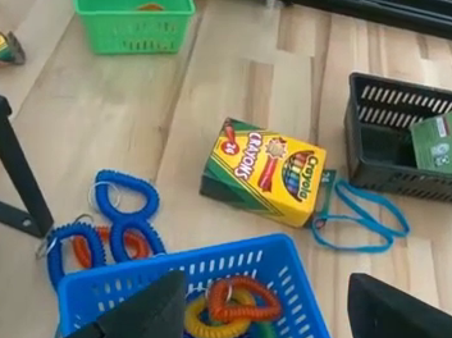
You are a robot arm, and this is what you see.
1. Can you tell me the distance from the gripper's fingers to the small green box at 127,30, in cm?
about 38.2 cm
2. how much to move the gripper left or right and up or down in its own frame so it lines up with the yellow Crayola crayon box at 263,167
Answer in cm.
1.2 cm to the right, then 3.0 cm down
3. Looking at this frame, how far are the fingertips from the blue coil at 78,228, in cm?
about 23.5 cm
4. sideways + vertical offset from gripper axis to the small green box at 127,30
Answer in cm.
11.9 cm to the left, then 8.5 cm up
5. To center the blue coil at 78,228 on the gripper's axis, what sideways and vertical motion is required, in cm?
12.7 cm to the left, then 6.1 cm down
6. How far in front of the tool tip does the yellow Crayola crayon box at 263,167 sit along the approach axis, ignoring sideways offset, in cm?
about 25.2 cm
